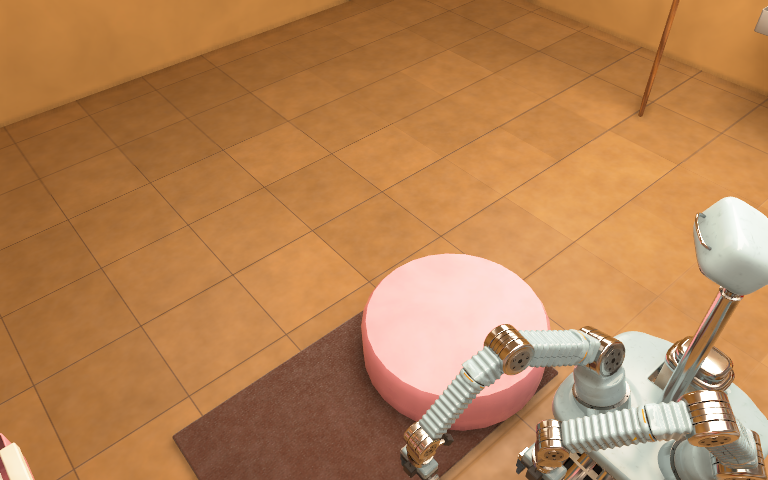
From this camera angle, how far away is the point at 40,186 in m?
3.080

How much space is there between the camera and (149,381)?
2237 millimetres

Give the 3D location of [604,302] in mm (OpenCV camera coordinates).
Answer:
(894, 253, 2448)

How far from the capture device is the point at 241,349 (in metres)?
2.329

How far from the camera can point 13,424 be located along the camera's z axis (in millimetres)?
2126

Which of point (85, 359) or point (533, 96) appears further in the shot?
point (533, 96)

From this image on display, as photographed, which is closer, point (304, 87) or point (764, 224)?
point (764, 224)

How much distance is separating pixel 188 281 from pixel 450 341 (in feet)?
3.909

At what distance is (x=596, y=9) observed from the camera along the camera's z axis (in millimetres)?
4095

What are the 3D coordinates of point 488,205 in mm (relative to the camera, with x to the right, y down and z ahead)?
(500, -165, 2888)

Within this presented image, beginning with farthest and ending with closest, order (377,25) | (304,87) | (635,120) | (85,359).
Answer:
(377,25) > (304,87) > (635,120) > (85,359)

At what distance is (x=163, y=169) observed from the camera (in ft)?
10.350

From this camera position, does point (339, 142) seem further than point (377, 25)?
No

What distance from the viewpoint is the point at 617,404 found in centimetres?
170.2

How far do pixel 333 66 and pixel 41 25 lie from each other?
5.451 ft

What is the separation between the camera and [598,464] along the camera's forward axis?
1.698 m

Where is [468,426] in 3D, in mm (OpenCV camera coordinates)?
(284, 627, 2030)

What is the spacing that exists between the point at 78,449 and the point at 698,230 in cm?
200.9

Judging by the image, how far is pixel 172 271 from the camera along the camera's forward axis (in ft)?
8.637

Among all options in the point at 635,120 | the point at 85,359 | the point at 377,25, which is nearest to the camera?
the point at 85,359

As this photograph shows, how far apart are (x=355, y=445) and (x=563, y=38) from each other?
3184 mm

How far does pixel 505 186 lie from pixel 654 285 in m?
0.841

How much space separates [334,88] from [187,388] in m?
2.126
